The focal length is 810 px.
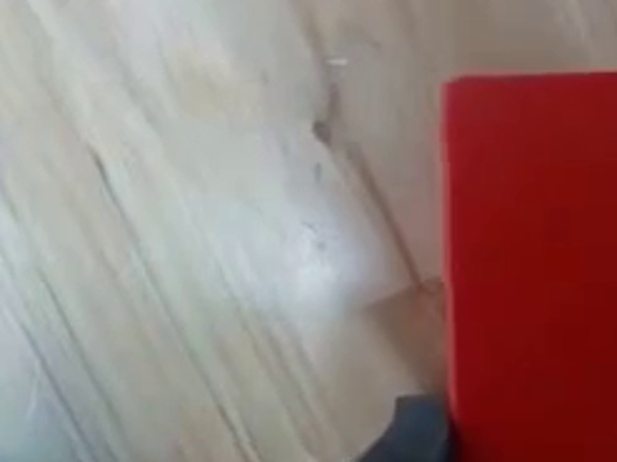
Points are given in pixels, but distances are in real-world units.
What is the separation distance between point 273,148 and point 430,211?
2.2 centimetres

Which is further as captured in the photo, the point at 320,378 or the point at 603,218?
the point at 320,378

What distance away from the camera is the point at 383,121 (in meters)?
0.106

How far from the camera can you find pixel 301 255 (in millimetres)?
110

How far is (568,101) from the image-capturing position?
89 millimetres

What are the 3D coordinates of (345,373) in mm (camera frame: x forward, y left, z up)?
(109, -5, -19)

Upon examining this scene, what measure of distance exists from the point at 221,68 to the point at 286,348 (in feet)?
0.123

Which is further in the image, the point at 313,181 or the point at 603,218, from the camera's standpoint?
the point at 313,181

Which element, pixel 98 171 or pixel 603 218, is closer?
pixel 603 218

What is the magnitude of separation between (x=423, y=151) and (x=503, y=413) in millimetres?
35

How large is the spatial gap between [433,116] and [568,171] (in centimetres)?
2.1

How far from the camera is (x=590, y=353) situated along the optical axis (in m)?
0.090

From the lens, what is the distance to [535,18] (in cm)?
10.0

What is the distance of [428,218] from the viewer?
4.14 inches

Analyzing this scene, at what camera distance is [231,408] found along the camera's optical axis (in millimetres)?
113

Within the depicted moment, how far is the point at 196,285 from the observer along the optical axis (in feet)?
0.372

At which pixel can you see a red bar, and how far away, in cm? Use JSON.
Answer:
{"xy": [545, 293], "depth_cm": 9.1}

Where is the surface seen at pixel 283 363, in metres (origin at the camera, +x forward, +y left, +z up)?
(0.111, 0.003, -0.018)
